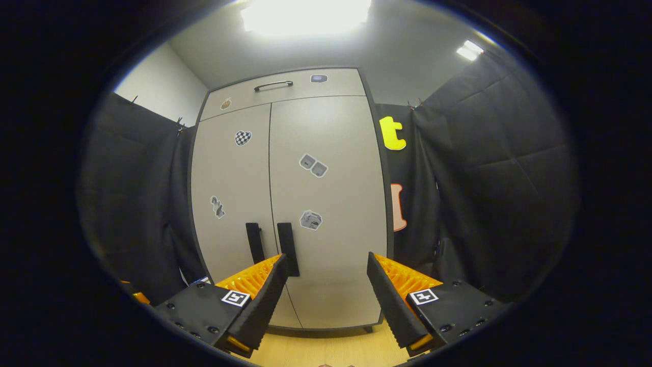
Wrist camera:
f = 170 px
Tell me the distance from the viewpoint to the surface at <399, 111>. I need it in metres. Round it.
1.00 metres
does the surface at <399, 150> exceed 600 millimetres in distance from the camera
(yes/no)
yes
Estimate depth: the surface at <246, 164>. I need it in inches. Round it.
13 inches
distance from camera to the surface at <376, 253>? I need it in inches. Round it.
12 inches
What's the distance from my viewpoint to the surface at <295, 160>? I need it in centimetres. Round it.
33 centimetres
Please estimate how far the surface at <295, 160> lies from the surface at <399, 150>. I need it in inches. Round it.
35 inches
